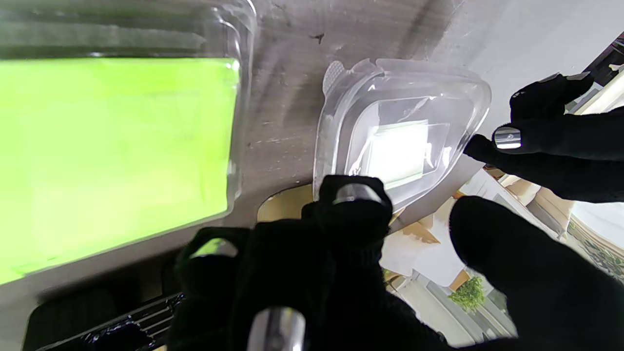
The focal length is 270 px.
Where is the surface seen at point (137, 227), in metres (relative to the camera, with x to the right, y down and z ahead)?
(-0.103, 0.031, 0.151)

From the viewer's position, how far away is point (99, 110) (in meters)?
0.095

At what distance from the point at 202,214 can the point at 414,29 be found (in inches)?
7.61

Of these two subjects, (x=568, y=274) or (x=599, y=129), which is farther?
(x=599, y=129)

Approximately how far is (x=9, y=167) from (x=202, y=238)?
0.282ft

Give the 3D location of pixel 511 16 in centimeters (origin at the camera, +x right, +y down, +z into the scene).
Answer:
(17.7, -14.4, 24.2)

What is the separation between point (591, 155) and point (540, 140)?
2.8cm

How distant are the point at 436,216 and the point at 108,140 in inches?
35.17

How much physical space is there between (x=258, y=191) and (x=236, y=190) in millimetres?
25

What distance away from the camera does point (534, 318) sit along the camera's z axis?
0.194 feet

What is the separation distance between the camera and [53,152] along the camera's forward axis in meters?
0.097

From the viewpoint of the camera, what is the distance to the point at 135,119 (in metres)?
0.104

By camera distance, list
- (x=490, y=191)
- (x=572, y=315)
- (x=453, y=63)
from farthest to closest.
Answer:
(x=490, y=191)
(x=453, y=63)
(x=572, y=315)

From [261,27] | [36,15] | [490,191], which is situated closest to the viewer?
[36,15]

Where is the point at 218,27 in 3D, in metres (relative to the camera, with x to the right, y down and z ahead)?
(-0.043, -0.063, 0.114)

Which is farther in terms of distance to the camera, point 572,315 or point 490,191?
point 490,191

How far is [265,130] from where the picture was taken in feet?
0.604

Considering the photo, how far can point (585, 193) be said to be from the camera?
0.166 m

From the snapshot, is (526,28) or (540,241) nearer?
(540,241)

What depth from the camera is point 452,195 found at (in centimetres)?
84.7

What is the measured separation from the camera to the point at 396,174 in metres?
0.149

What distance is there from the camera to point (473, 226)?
0.074m

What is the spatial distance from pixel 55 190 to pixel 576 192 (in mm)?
281
